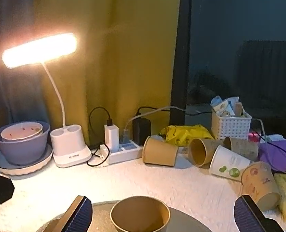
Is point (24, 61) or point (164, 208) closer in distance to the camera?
point (164, 208)

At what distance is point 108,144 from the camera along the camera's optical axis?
539 millimetres

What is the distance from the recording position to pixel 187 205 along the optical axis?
1.198ft

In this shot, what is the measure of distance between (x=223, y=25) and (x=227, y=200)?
2.035ft

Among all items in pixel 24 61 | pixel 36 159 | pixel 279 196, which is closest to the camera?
pixel 279 196

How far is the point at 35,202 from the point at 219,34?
76.4 centimetres

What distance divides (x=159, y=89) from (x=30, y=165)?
1.263ft

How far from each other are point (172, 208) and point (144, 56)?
0.36m

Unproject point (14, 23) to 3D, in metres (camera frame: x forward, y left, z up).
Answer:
(0.428, 0.330, 0.244)

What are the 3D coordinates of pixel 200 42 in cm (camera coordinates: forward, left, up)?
(68.2, -19.1, 25.6)

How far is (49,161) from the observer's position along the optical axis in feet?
1.72

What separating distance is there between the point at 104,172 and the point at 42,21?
1.323 ft

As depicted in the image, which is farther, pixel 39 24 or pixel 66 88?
pixel 66 88

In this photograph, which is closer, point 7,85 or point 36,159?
point 36,159

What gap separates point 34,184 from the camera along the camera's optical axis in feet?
1.37

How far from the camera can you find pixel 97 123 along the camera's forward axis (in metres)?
0.58

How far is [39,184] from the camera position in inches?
16.43

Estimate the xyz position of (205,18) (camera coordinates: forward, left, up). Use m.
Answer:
(0.661, -0.206, 0.347)

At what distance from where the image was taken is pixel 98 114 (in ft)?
1.89

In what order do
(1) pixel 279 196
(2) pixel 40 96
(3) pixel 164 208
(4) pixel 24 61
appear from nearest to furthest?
(3) pixel 164 208, (1) pixel 279 196, (4) pixel 24 61, (2) pixel 40 96

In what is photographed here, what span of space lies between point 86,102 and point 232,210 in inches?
17.25

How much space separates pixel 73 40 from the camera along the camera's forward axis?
1.239 ft

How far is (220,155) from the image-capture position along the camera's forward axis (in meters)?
0.43
